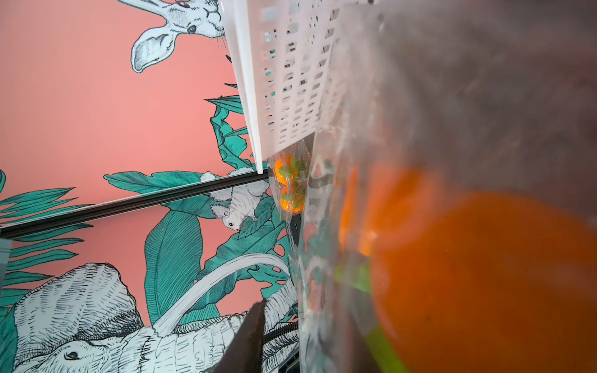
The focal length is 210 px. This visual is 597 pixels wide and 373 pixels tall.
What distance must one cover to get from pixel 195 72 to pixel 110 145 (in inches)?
12.33

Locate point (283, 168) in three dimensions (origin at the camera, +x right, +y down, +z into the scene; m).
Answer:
(-0.023, -0.042, 0.414)

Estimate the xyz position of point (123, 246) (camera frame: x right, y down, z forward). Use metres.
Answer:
(-0.596, 0.178, 0.723)

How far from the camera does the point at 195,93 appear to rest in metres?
0.46

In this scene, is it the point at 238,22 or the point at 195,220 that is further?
the point at 195,220

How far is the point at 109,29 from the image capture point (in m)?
0.33

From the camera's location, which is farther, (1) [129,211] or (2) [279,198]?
(1) [129,211]

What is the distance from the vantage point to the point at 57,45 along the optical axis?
0.33 m

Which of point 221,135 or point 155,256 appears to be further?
point 155,256

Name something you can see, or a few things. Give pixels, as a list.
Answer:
- clear wall (310,290)
- blurred orange (485,284)

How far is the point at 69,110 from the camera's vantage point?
42.7 cm

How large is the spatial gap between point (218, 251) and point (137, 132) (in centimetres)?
41.9

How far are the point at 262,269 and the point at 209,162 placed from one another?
0.39 m

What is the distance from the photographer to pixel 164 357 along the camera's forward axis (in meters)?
0.62

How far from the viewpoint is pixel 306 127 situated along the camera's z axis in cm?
22.3

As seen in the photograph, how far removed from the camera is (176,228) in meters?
0.76

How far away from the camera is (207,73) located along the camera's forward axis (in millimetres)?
430

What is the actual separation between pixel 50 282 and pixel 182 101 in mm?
726
